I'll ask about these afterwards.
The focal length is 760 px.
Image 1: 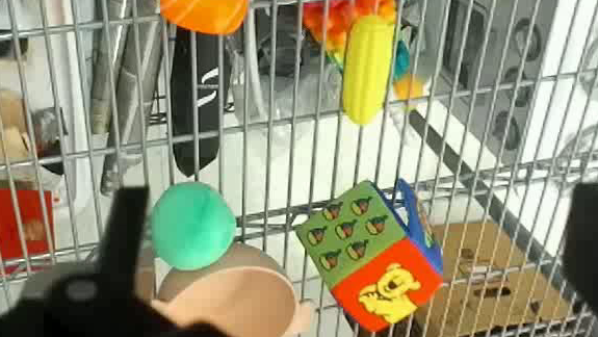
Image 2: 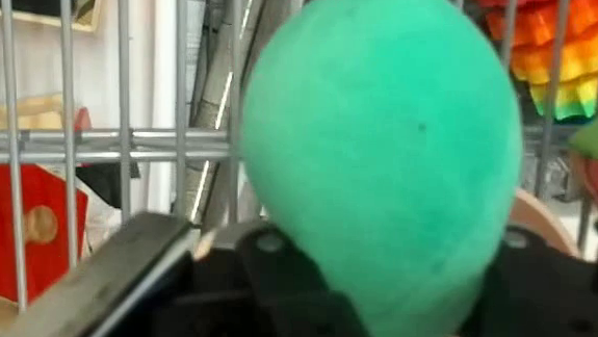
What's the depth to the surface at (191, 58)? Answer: Somewhere near 813 millimetres.
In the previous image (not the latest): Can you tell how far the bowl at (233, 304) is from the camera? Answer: The bowl at (233, 304) sits about 676 millimetres away.
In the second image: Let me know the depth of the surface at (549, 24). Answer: I'd say 688 millimetres.
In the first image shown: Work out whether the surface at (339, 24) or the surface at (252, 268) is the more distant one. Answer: The surface at (339, 24) is the farther one.
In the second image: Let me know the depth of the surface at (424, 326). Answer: That's 140 millimetres.
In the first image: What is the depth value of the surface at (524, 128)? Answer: It's roughly 1106 millimetres from the lens.
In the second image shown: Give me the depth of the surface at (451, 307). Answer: 139 millimetres or so.
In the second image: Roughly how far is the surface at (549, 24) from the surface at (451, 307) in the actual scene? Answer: Around 601 millimetres.
